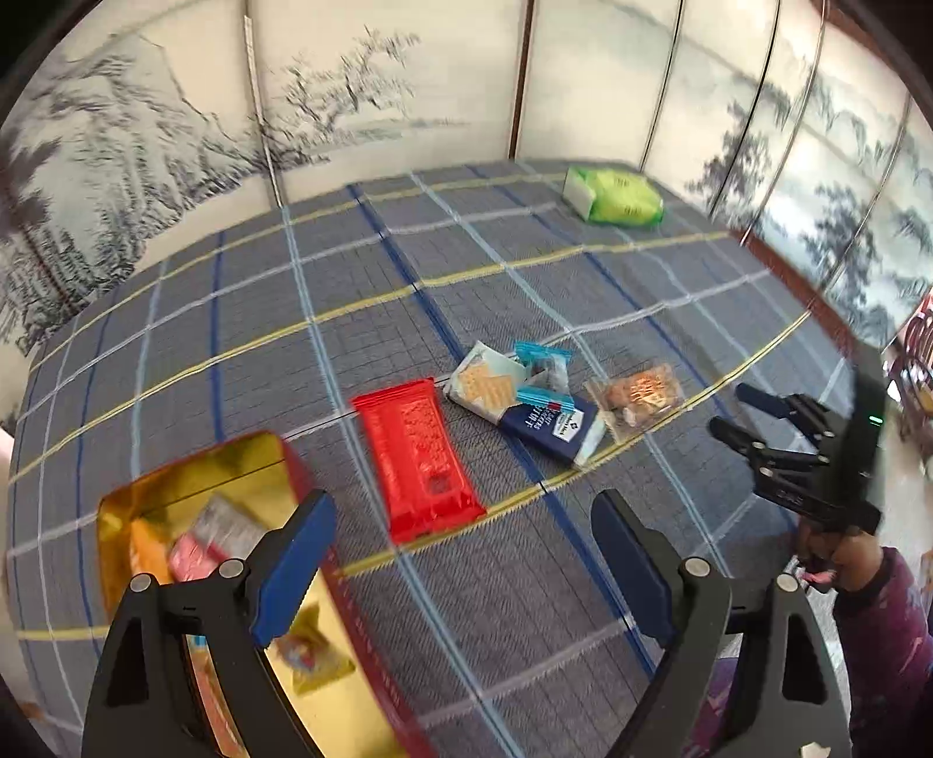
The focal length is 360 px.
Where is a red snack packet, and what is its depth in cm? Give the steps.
Position in the image: (429, 493)
Endpoints: (378, 470), (452, 448)
Size in pixels = sqrt((452 - 378)^2 + (470 - 448)^2) = 77 px
Real size ≈ 5.1 cm
Distance = focal length * real size / size in pixels = 360 * 5.1 / 77 = 23.8 cm
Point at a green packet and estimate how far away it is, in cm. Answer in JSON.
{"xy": [604, 196], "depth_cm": 40.9}
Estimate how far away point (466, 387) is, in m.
0.26
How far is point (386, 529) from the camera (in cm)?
21.8
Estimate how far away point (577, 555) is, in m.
0.21
